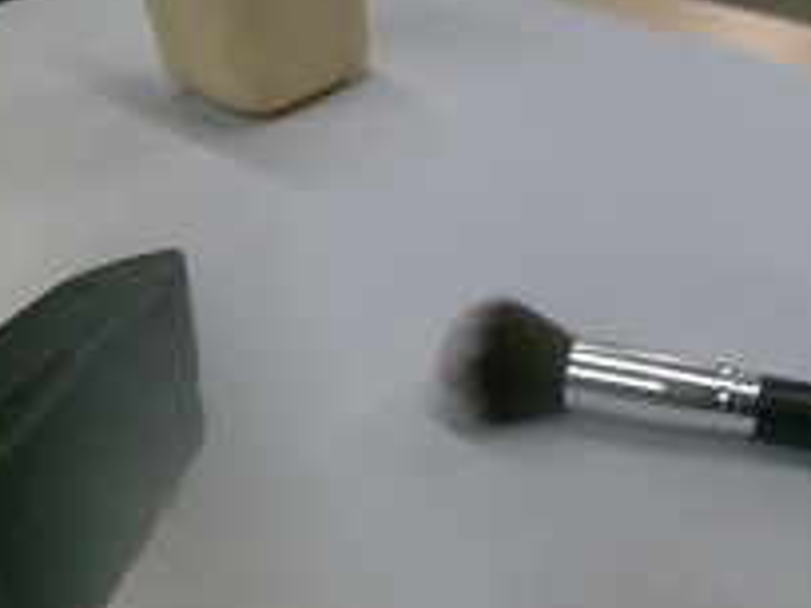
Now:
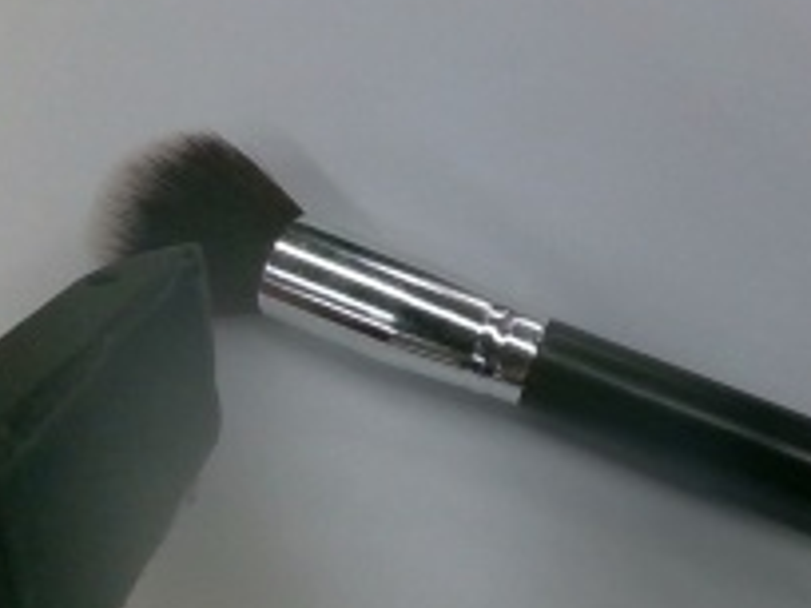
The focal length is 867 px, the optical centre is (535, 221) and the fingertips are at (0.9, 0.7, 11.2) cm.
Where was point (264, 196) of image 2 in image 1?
[552, 329]
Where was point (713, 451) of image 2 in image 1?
out of view
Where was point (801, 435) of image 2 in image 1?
out of view
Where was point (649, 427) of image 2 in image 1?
out of view
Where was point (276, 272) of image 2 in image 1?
[574, 371]
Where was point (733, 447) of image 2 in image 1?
out of view
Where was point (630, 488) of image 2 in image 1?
out of view
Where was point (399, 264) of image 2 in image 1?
[654, 351]
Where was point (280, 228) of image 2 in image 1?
[569, 348]
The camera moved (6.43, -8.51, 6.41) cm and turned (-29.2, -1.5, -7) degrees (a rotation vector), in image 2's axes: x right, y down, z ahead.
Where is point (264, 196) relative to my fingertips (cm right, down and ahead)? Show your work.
Match in image 1: (552, 329)
Lens distortion: small
Without the rotation = (552, 329) rotated by (29.2, 1.5, 7) degrees = (592, -127)
Shift in x = 592 - 264 = 328 px
Pixels from centre = 592 - 535 = 57 px
Depth = (focal length * move right - pixels from centre * move ahead) / shift = (867 * 6.43 - 57 * 6.41) / 328 = (5574.81 - 365.37) / 328 = 5209.44 / 328 = 15.9 cm
Right of the camera = (x - centre x) * depth / focal length = (264 - 535) * 15.9 / 867 = -5.0 cm
Down from the camera = (y - centre y) * depth / focal length = (196 - 221) * 15.9 / 867 = -0.5 cm
From the fingertips = (right, down, depth) - fingertips = (-5.0, -0.5, 15.9) - (0.9, 0.7, 11.2) = (-5.9, -1.2, 4.7) cm
Is that point where the fingertips would close? no
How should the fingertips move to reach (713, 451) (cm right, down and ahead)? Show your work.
Match in image 1: out of view, so can't triangulate
Depth ~ 14.7 cm
Right of the camera = (x - centre x) * depth / focal length = (713 - 535) * 14.7 / 867 = 3.0 cm
Down from the camera = (y - centre y) * depth / focal length = (451 - 221) * 14.7 / 867 = 3.9 cm
From the fingertips = (right, down, depth) - fingertips = (3.0, 3.9, 14.7) - (0.9, 0.7, 11.2) = (2.1, 3.2, 3.5) cm
Is that point where the fingertips would close? no
